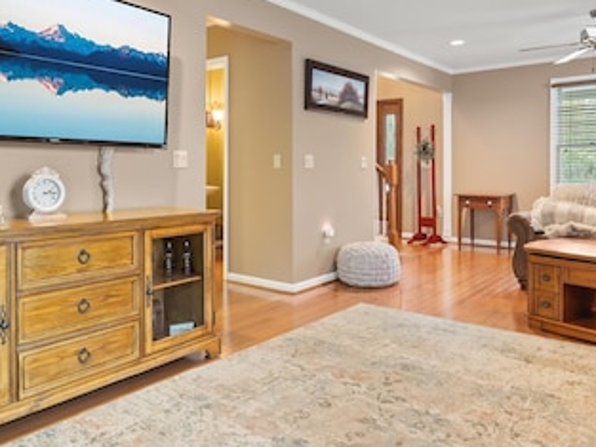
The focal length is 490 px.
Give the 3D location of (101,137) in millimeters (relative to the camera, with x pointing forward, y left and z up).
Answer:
(2697, 1105, 491)

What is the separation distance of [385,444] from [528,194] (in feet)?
18.1

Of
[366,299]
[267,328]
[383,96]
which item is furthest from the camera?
[383,96]

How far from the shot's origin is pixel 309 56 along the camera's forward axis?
14.2 feet

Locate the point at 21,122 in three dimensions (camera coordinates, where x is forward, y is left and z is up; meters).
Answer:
(2.35, 1.36, 0.51)

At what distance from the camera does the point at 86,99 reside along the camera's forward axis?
2584 millimetres

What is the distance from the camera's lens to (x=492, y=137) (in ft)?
22.4

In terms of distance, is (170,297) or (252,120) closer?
(170,297)

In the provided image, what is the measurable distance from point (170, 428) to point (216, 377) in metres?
0.52

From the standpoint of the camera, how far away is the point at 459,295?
4308 millimetres

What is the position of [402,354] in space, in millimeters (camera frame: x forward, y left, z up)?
(2915, -599, -742)

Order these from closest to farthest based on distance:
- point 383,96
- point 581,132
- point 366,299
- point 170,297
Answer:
point 170,297, point 366,299, point 581,132, point 383,96

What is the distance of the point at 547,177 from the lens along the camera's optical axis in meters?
6.46

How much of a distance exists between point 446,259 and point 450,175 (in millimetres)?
1732

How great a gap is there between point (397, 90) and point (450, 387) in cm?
620

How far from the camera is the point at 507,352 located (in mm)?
2967

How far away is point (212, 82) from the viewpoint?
559 cm

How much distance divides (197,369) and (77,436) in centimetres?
76

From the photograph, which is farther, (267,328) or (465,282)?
(465,282)

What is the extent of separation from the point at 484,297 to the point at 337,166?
5.84ft

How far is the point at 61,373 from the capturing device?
2.20 metres

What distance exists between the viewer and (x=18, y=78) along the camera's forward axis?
2307 millimetres

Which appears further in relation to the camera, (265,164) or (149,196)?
(265,164)
